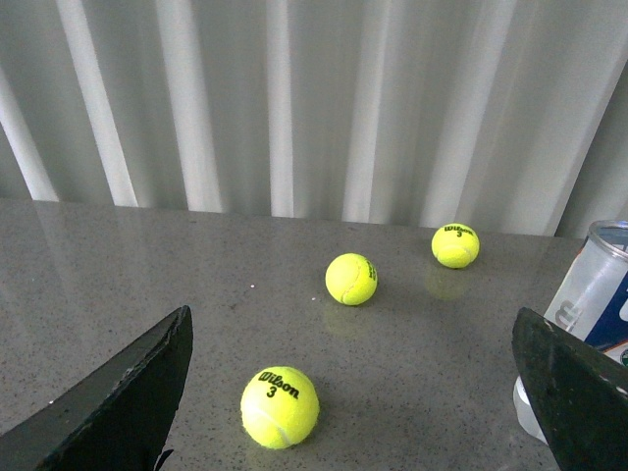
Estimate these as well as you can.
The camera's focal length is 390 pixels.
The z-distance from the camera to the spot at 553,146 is 629 millimetres.
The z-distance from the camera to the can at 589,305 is 297 millimetres.
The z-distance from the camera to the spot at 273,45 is 564 millimetres.
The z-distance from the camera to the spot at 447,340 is 478 millimetres.
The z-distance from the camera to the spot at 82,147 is 702 millimetres.
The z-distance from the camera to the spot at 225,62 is 601 millimetres.
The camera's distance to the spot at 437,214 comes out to 711 millimetres.
